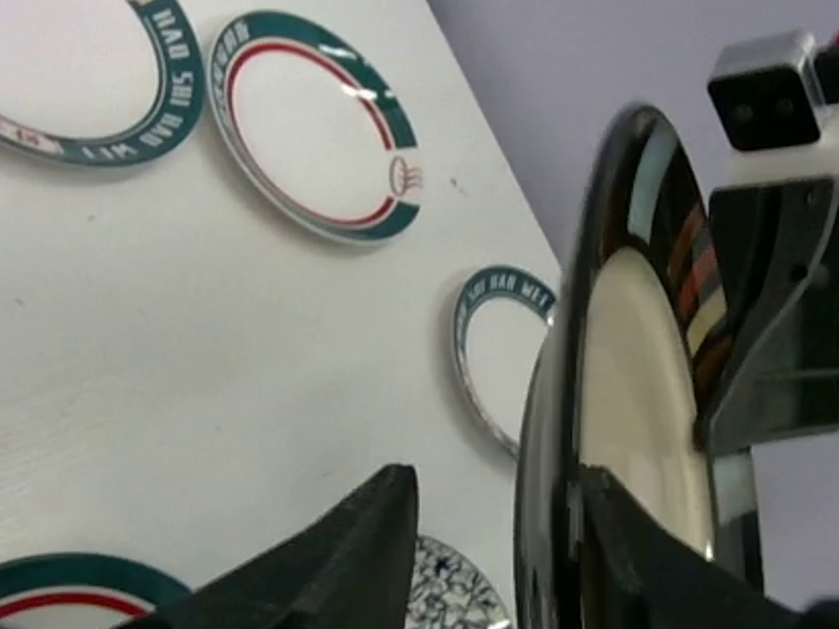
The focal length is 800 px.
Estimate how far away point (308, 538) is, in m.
0.104
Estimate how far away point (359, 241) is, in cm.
60.8
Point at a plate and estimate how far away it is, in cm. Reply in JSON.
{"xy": [318, 129], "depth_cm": 62.9}
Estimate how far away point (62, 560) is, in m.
0.383
